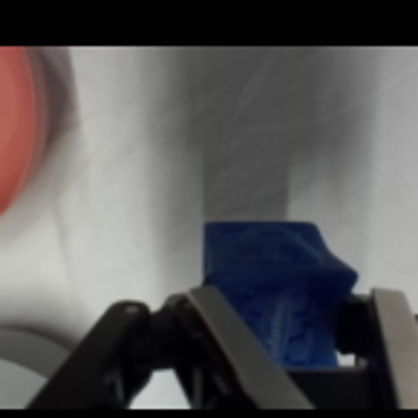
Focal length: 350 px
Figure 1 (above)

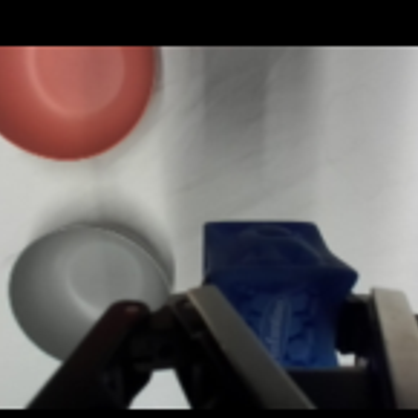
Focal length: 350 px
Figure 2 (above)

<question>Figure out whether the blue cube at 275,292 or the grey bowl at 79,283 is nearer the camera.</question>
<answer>The blue cube</answer>
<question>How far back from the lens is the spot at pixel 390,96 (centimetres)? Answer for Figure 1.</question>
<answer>Roughly 22 cm</answer>
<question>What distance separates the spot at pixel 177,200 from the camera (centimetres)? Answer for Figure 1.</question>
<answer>Roughly 23 cm</answer>
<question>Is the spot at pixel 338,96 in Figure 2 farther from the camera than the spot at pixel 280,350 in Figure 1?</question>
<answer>Yes</answer>
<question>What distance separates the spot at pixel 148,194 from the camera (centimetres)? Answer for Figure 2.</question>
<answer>Roughly 39 cm</answer>
